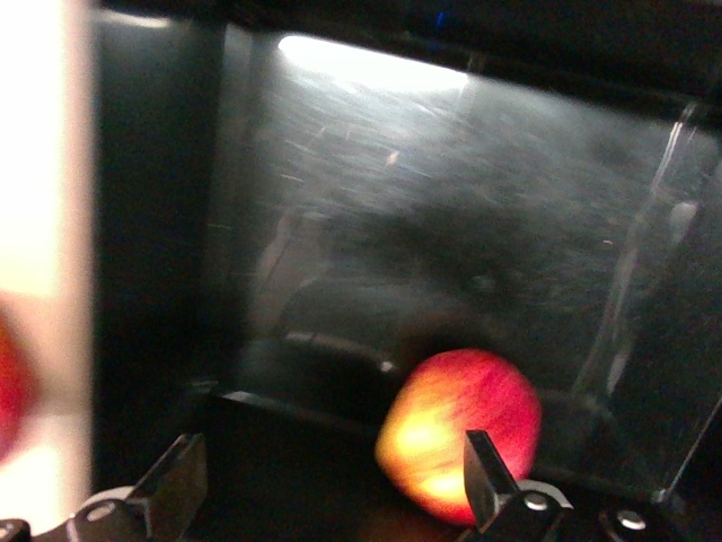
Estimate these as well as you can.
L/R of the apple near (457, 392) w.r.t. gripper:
right
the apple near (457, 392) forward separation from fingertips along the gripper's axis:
62 mm
